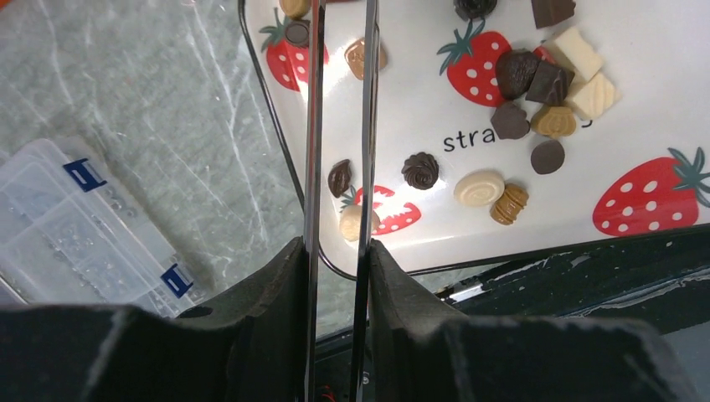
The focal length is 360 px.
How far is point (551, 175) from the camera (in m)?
0.280
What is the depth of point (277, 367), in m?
0.080
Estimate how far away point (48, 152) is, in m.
0.288
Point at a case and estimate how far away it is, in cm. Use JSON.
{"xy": [84, 234], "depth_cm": 31.0}
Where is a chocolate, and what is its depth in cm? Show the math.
Position in the image: (479, 188)
Edge pixels: (454, 194), (504, 183)
Span in the image = √((504 − 454)² + (194 − 183)²) = 51 px
Actual span ≈ 3.8 cm
Distance from the camera = focal length × actual span ÷ span in the image = 360 × 3.8 ÷ 51 = 26.8 cm
